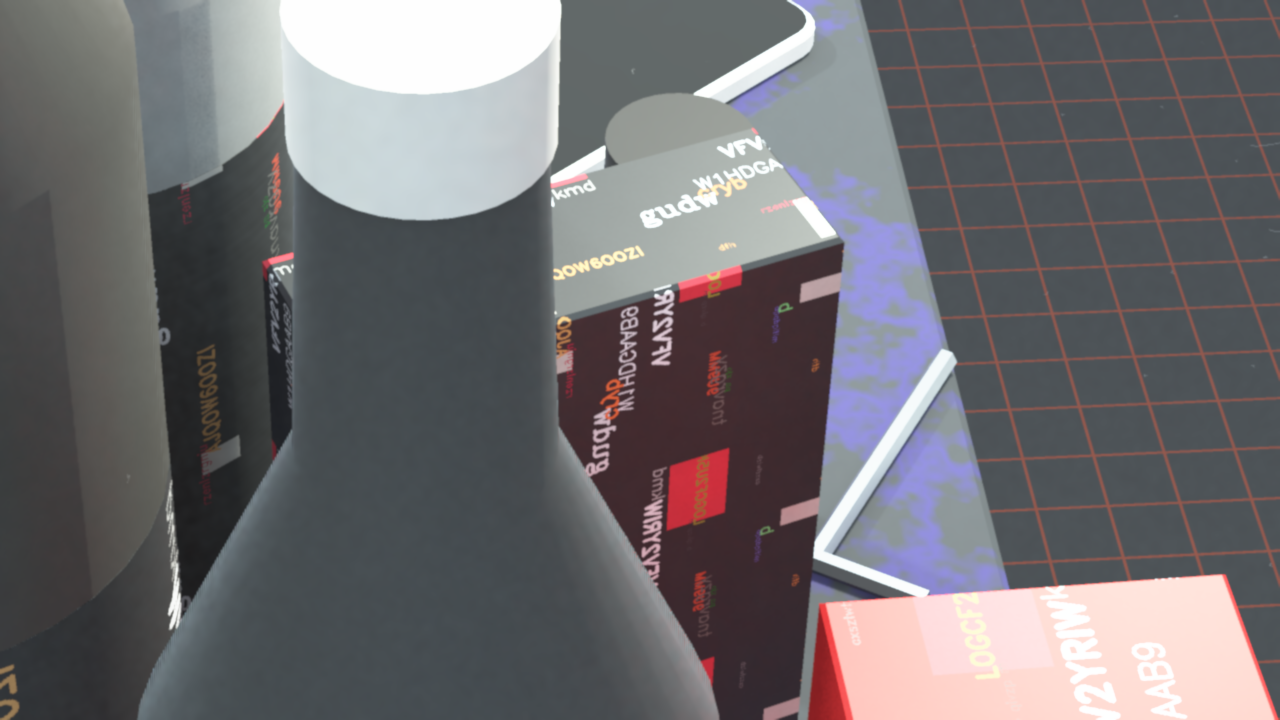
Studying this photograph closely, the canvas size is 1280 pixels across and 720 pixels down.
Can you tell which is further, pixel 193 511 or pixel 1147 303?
pixel 1147 303

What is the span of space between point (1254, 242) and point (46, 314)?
5.276 ft

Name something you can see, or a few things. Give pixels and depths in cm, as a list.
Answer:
- hex key (868, 484): 73.4 cm

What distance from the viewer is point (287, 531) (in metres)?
0.397

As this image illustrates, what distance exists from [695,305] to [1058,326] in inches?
55.24

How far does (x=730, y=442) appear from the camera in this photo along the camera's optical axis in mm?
574

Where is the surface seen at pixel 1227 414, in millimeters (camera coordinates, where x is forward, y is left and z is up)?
(1881, -331, -31)

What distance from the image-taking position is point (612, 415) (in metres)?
0.557

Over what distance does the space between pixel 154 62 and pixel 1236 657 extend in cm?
20.2

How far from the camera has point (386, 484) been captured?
383 millimetres

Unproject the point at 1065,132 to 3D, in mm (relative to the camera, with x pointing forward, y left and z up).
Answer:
(2069, -264, 141)

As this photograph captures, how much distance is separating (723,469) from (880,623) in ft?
0.288

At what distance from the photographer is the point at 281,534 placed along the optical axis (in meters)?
0.398

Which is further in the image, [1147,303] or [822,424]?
[1147,303]

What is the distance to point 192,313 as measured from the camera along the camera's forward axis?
1.944 ft

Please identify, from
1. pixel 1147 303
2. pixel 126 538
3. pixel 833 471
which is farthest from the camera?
pixel 1147 303

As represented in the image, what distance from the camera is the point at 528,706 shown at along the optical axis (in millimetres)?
399

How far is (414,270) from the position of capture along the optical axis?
0.363m
